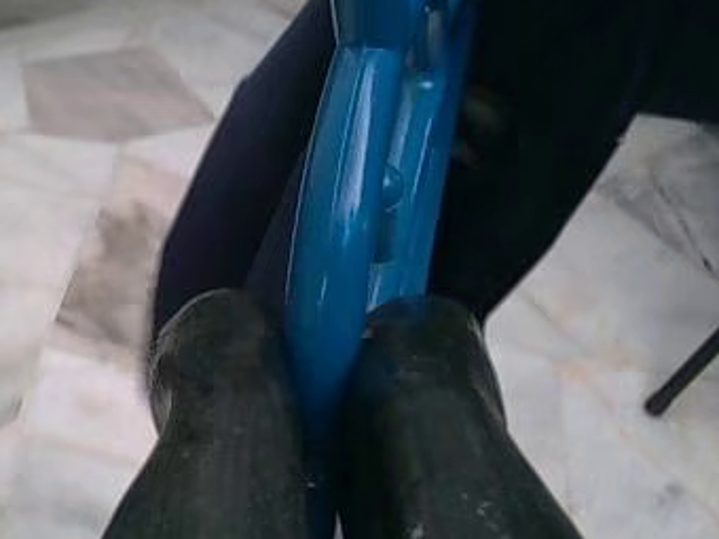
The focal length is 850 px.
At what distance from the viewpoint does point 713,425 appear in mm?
1036

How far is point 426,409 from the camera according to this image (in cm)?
7.4

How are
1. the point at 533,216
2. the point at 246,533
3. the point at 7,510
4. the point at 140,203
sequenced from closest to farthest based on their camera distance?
1. the point at 246,533
2. the point at 533,216
3. the point at 7,510
4. the point at 140,203

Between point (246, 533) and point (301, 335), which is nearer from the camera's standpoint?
point (246, 533)

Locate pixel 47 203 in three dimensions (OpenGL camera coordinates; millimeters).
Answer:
(-431, 91, -1128)

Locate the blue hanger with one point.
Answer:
(358, 178)

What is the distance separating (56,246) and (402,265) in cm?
104.6

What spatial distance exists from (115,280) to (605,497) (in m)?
0.633

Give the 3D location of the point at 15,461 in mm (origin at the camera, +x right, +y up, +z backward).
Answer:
(-368, -207, -858)

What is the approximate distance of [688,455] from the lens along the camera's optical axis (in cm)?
100.3

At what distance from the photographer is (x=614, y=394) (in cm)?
104.5

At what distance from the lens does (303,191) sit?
9.0cm

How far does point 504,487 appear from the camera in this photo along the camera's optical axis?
0.066m

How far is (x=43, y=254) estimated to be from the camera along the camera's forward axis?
106.3cm

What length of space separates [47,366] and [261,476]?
3.148ft

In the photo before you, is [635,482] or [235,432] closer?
[235,432]

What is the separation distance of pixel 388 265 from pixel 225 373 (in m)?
0.039

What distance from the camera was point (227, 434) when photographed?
66 millimetres
